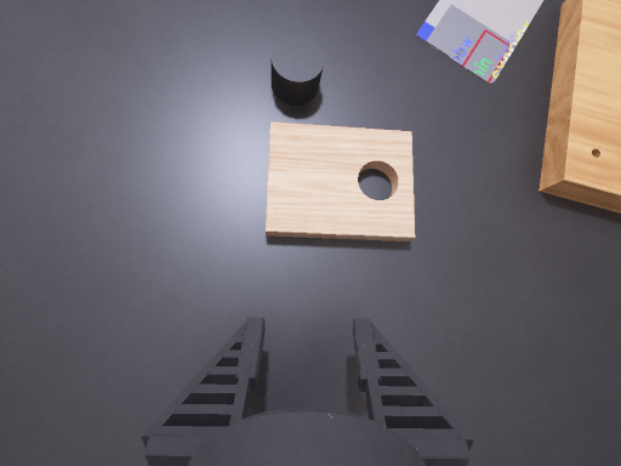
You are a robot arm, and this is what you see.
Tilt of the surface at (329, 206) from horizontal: 0 deg
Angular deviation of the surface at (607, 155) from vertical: 90 deg
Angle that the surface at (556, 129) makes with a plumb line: 0 deg
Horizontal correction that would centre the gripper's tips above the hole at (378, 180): 0.080 m
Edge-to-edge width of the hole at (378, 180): 0.021 m
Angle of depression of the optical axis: 77 deg
